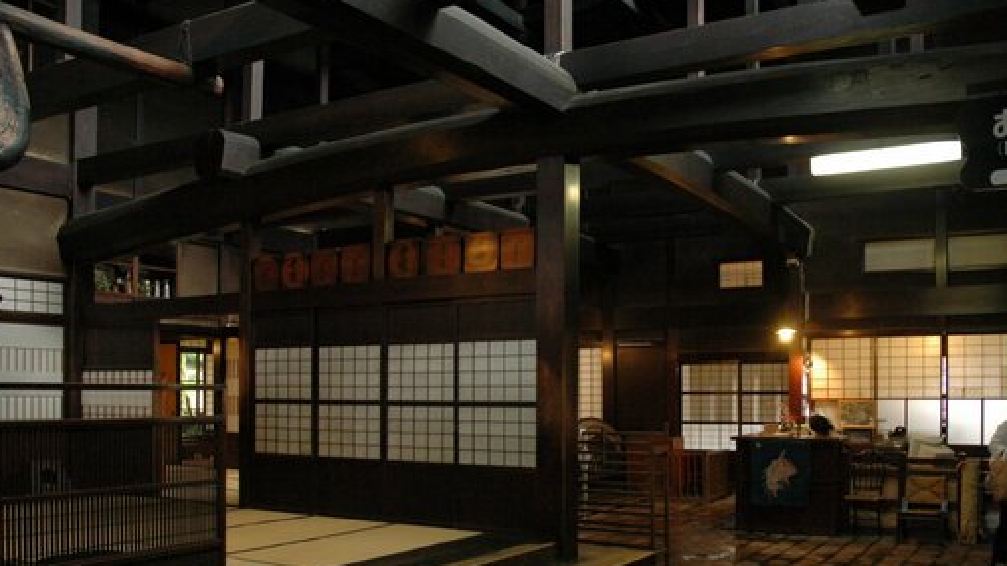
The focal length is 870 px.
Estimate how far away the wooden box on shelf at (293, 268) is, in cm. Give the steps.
Endpoints: (295, 253), (295, 288)
Real size ~ 37.0 cm
Apparent size = 288 - 253 = 35 px
Distance from the camera = focal length * real size / apparent size = 870 * 37.0 / 35 = 919.7 cm
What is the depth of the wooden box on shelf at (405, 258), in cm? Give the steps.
Endpoints: (403, 239), (403, 278)
Real size ~ 36.0 cm
Apparent size = 278 - 239 = 39 px
Distance from the camera = focal length * real size / apparent size = 870 * 36.0 / 39 = 803.1 cm
